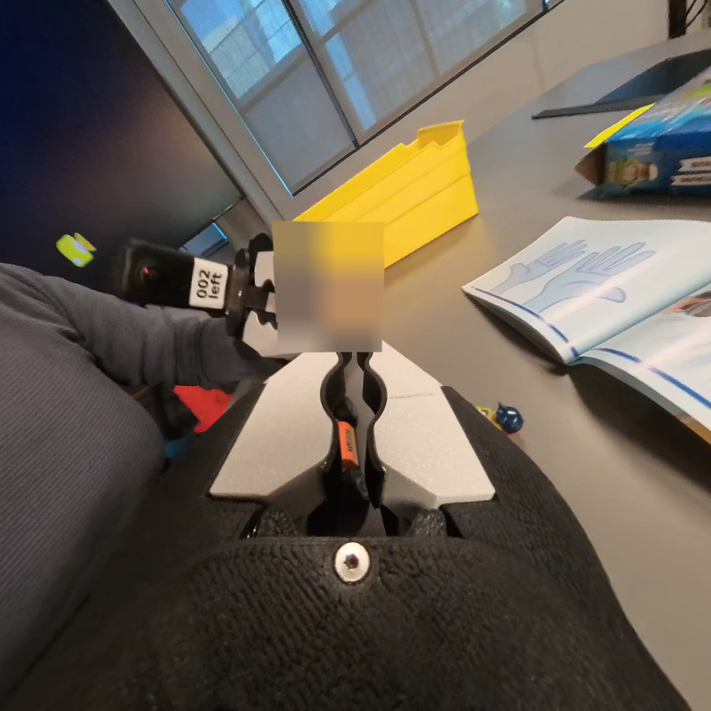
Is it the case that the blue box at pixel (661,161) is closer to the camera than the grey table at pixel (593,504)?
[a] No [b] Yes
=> a
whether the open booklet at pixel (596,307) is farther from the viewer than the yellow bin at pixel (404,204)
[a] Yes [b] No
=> b
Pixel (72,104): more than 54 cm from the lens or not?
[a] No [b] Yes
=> b
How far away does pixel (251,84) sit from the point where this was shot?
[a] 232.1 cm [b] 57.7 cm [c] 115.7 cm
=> a
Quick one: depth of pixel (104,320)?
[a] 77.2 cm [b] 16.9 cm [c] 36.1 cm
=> c
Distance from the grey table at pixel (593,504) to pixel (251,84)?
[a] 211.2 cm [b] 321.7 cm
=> b
